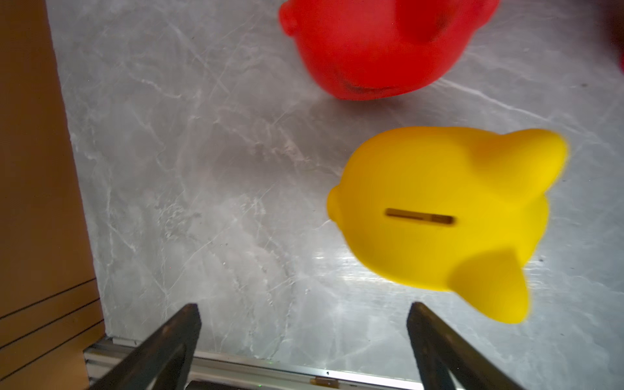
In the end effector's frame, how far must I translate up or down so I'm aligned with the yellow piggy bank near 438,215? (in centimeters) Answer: up 2.9 centimeters
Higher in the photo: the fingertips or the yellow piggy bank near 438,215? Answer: the yellow piggy bank near 438,215
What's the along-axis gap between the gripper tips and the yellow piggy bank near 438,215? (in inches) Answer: 1.2 inches
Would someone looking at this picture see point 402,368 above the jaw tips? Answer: no
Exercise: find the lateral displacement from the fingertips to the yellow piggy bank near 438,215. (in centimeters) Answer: right 6.6 centimeters
